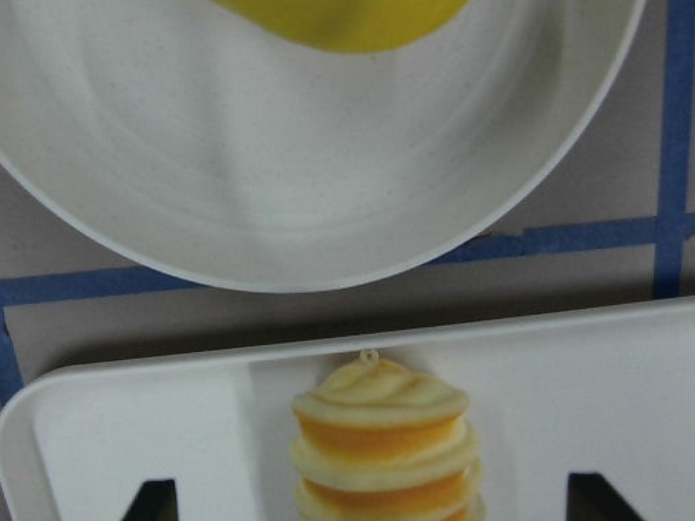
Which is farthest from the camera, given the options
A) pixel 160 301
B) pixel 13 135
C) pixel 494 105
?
pixel 160 301

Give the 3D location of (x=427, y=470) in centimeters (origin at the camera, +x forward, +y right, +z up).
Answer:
(20.1, 2.5, -6.6)

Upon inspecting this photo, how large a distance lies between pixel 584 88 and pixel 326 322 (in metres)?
0.112

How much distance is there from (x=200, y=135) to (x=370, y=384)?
0.097 metres

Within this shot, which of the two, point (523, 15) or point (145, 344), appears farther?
point (145, 344)

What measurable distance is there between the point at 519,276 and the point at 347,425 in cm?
8.1

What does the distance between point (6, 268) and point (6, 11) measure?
0.084 metres

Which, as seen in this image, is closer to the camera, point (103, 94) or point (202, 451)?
point (103, 94)

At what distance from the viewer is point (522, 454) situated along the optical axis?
250 mm

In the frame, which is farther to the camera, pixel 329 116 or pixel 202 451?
pixel 202 451

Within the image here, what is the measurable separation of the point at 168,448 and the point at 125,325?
0.170 feet

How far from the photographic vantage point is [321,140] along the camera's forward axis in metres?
0.204

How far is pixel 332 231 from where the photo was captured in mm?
205

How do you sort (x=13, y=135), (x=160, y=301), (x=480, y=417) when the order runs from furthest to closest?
(x=480, y=417) → (x=160, y=301) → (x=13, y=135)

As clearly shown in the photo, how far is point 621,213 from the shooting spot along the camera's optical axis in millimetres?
224

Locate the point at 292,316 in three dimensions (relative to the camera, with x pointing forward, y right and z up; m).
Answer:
(0.228, -0.020, -0.020)

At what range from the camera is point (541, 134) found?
0.622ft

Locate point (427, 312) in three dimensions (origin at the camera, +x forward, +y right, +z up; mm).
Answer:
(231, 29, -19)

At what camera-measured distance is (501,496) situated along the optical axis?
25.6 cm

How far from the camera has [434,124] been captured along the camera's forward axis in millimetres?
203

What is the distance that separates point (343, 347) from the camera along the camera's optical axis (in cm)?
22.2

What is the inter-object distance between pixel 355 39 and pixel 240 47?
0.048 meters

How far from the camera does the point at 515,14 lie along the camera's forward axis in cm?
19.5
